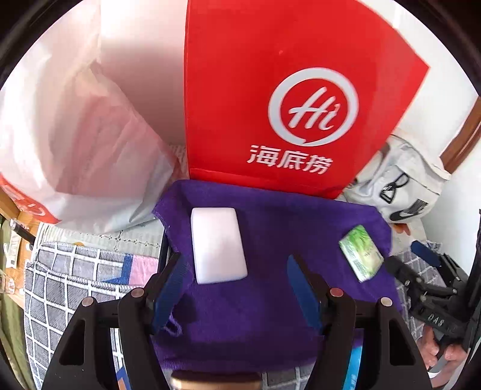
From the camera's view, to reach the green tissue pack, which way must the white foam block seen at (219, 260) travel horizontally?
Answer:
Right
To end up at the red paper bag seen at (296, 91), should the white foam block seen at (219, 260) be nudged left or right?
Answer:
Right
Image-space vertical direction needed to move the red paper bag seen at (296, 91) onto the green tissue pack: up or down?
Answer:
Down
From the camera's view, to reach the purple towel seen at (248, 324), which way must the green tissue pack travel horizontally?
Answer:
Left
